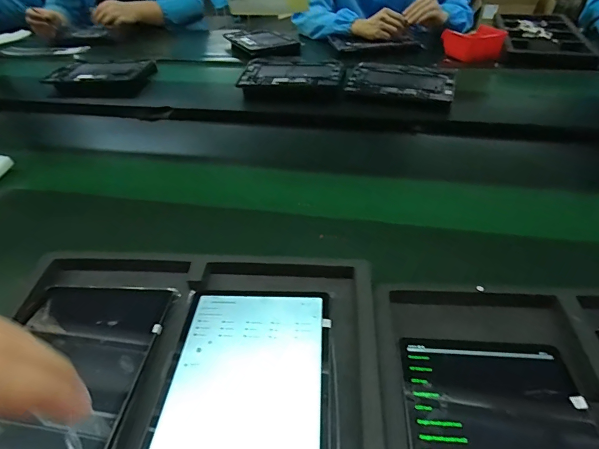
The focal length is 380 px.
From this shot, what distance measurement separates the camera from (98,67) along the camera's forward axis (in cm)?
107.5

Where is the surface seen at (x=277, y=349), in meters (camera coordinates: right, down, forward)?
(-0.024, 0.135, 0.405)

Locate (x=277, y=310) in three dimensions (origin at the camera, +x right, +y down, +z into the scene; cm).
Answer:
(-2.6, 10.1, 44.0)

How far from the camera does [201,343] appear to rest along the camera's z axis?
0.411m

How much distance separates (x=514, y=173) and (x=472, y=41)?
1.240 ft

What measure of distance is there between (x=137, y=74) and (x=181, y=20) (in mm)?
542

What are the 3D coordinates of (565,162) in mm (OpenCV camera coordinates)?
(607, -141, 857)

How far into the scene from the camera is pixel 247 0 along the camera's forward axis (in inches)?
15.93

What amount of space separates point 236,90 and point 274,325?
72.2cm

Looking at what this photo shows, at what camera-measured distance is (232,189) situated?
2.264 ft

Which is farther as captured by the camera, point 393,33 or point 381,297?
point 393,33

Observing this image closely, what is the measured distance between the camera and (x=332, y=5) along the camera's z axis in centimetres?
128.8

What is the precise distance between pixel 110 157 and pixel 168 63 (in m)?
0.471

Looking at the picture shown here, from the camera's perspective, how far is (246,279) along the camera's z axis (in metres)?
0.491

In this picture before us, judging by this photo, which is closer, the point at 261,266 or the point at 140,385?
the point at 140,385

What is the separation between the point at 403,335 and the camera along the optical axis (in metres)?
0.416

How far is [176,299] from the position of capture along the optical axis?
0.470 meters

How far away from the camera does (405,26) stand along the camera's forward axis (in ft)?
3.523

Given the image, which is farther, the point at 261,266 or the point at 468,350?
the point at 261,266

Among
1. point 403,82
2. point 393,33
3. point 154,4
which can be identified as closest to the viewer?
point 403,82

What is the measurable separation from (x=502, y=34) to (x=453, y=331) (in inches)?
35.58

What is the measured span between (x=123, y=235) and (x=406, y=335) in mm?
490

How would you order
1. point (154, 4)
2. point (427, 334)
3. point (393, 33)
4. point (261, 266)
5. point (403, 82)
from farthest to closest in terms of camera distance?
point (154, 4) > point (393, 33) > point (403, 82) > point (261, 266) > point (427, 334)
